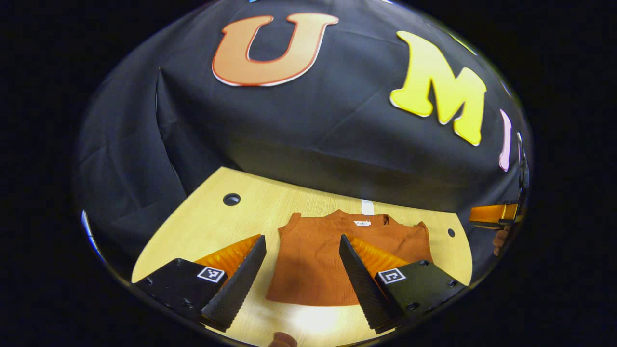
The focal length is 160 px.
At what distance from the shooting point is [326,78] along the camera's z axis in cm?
22.3

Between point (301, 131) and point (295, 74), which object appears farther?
point (301, 131)

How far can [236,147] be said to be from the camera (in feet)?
1.290

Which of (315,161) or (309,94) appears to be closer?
(309,94)

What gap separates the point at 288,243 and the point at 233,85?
16.22 inches

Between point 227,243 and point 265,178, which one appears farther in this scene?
point 265,178

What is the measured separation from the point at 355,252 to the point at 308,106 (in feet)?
0.918

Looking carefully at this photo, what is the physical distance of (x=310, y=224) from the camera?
0.352m

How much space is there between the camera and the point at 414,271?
0.060 metres

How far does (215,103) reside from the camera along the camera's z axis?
291 millimetres

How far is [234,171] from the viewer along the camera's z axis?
1.633ft

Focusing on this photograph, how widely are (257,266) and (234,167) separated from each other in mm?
437

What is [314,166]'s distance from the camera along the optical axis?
392 millimetres

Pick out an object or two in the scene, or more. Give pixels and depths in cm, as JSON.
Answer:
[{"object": "wooden table", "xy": [212, 227], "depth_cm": 31.3}, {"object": "rust-orange garment", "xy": [318, 256], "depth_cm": 28.3}]

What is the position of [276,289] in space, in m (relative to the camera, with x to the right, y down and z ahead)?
(-0.058, 0.246, 0.213)

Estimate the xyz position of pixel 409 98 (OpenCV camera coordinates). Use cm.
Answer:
(19.0, -16.4, 20.6)

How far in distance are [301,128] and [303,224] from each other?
0.816ft

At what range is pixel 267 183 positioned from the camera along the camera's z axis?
47.6cm
